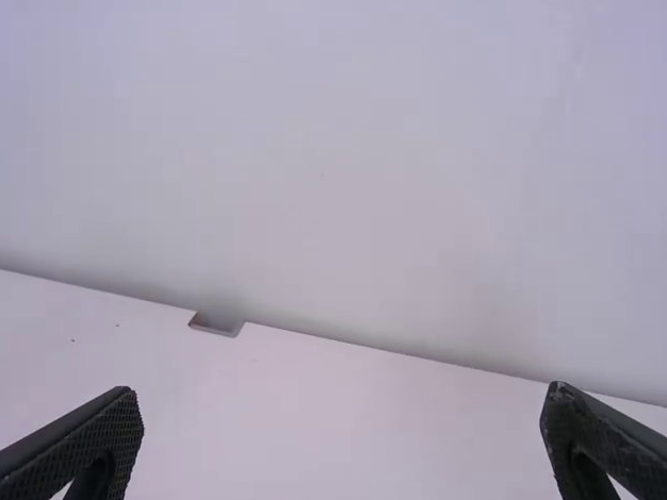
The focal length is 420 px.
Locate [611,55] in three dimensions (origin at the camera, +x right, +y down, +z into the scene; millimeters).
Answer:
(225, -158, 336)

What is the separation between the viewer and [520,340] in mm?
485

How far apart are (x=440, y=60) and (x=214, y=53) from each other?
0.21 meters

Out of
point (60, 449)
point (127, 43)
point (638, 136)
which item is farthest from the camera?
point (127, 43)

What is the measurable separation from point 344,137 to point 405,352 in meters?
0.28

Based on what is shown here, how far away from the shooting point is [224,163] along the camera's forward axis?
456mm

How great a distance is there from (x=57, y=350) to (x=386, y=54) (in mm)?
468

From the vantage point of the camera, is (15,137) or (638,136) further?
(15,137)

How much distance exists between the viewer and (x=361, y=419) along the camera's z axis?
42.3 centimetres

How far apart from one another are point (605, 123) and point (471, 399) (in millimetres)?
304

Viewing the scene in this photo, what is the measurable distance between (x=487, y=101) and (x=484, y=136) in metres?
0.03

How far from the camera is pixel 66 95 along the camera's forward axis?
457mm

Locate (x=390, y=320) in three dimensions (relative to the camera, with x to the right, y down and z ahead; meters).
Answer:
(0.070, 0.087, 0.511)

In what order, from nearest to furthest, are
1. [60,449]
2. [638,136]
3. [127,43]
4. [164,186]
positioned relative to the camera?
[60,449], [638,136], [127,43], [164,186]

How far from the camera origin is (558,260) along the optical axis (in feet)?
1.41

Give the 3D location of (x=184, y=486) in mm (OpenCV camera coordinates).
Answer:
(-127, 202, 352)

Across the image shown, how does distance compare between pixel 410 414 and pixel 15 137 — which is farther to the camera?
pixel 15 137

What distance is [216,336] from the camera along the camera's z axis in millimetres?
508

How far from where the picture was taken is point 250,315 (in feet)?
1.82

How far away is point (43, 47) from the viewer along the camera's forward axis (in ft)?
1.43

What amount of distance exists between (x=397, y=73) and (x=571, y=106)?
15.3 centimetres

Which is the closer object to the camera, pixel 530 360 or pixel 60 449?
pixel 60 449

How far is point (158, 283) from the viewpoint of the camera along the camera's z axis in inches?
22.22
